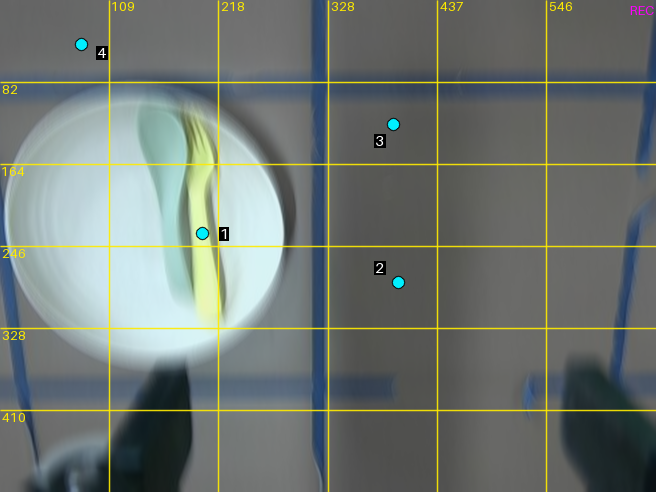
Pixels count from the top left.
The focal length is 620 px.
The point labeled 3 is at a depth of 45 centimetres.
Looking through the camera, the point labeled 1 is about 45 centimetres away.
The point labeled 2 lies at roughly 48 centimetres from the camera.
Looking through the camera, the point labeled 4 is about 43 centimetres away.
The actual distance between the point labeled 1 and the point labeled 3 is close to 16 centimetres.
